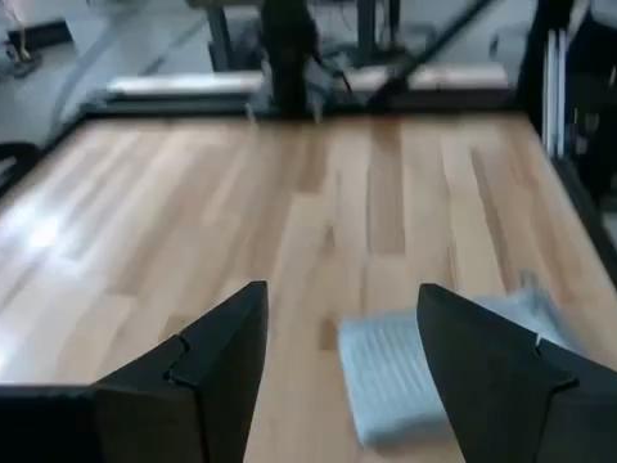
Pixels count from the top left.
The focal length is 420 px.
Ranking point x=445, y=331 and point x=413, y=427 by depth, the farther comes out as point x=413, y=427.
The z-distance from the camera to point x=232, y=111 is 0.780 m.
The camera is separated from point x=422, y=181 by 0.578 m.
Comparing point x=225, y=310 and point x=460, y=171, the more distant object is point x=460, y=171.
Point x=13, y=30 appears at a camera distance of 3.877 m.
